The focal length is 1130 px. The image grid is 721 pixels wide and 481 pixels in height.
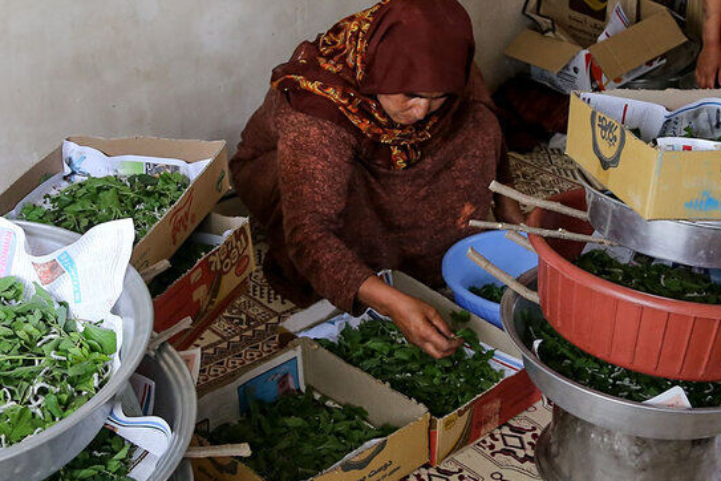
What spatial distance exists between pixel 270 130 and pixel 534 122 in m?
1.34

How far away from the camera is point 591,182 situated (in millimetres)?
2119

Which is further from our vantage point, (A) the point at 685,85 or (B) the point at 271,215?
(A) the point at 685,85

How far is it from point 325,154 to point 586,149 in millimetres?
672

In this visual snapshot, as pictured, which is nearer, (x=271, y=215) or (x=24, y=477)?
(x=24, y=477)

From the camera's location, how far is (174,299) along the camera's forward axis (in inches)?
96.7

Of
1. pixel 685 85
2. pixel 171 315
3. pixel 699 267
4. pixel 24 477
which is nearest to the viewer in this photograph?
pixel 24 477

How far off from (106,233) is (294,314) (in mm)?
1161

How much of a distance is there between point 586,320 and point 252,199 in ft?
3.75

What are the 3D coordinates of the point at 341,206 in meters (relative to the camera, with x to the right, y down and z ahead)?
(-0.04, -0.08, 2.57)

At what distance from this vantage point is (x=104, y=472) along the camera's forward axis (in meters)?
1.64

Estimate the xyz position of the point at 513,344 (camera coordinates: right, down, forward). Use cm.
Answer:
(31, 21, 232)

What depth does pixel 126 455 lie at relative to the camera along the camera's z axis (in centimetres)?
167

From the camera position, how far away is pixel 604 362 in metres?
2.16

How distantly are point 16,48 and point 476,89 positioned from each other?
3.86ft

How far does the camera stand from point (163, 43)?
3.15 m

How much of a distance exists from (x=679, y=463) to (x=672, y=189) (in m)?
0.61

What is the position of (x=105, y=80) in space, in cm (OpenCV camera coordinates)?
(-70, -44, 308)

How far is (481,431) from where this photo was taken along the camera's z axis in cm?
246

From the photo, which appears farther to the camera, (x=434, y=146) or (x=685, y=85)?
(x=685, y=85)

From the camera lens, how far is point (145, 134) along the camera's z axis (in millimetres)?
3245

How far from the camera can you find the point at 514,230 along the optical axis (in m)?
2.15

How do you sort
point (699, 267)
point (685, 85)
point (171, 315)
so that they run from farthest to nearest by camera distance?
point (685, 85)
point (171, 315)
point (699, 267)
